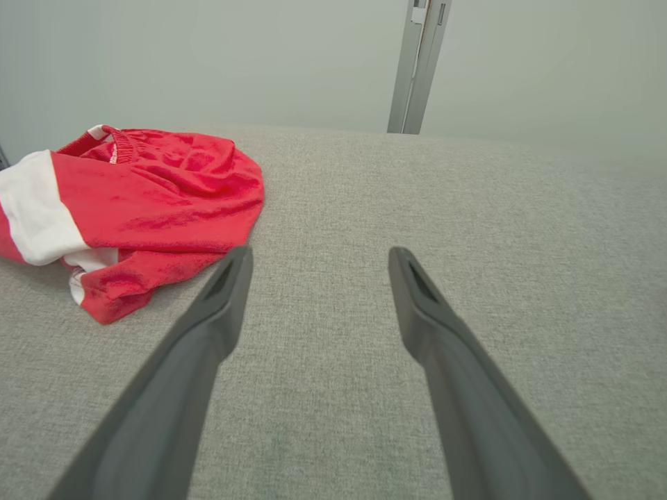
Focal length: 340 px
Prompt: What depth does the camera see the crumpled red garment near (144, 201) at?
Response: The depth is 9.2 in.

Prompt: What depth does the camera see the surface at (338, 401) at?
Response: The depth is 6.8 in.

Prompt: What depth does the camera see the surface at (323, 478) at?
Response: The depth is 5.9 in.

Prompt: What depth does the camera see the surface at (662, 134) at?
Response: The depth is 29.3 in.

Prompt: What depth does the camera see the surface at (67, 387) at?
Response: The depth is 6.5 in.

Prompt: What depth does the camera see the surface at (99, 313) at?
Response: The depth is 7.4 in.

